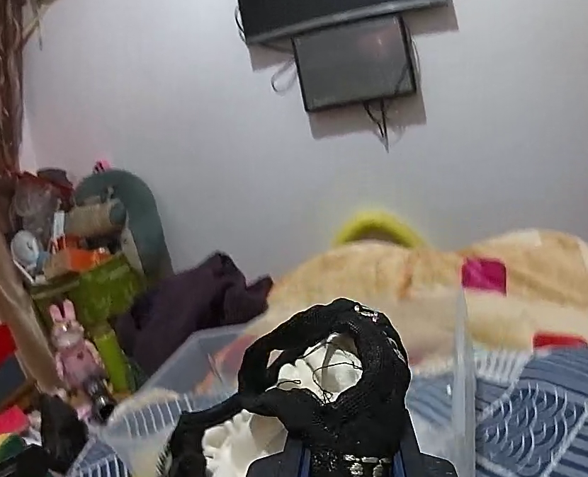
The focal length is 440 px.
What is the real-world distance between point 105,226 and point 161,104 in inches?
22.28

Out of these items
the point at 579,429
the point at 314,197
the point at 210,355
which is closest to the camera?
the point at 579,429

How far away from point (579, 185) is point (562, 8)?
0.670 m

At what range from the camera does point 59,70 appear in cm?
191.4

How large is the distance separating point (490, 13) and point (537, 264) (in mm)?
1057

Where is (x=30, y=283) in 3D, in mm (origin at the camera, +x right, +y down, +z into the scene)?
(-1155, 140, 1667)

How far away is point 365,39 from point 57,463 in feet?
4.849

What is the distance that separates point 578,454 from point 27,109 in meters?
2.622

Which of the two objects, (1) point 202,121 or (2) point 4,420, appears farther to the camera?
(1) point 202,121

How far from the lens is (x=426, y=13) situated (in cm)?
137.3

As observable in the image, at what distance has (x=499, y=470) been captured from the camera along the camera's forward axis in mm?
221

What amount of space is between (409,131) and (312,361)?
150.3cm

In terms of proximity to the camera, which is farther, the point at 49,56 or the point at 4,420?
the point at 49,56

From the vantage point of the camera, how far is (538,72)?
50.96 inches

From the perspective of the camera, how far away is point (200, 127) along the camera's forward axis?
5.772 feet

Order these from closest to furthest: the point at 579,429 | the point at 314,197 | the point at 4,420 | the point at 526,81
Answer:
the point at 579,429 < the point at 4,420 < the point at 526,81 < the point at 314,197

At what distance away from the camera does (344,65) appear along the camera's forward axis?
4.744 feet

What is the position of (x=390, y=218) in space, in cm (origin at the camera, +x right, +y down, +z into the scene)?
(35.6, -8.0, 161.1)

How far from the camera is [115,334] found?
103.9cm

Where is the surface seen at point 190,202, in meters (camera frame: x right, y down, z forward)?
(-0.447, -0.163, 1.861)

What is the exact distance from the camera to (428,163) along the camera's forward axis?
1.518 m

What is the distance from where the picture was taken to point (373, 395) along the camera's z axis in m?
0.102

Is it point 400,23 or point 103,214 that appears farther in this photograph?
point 103,214
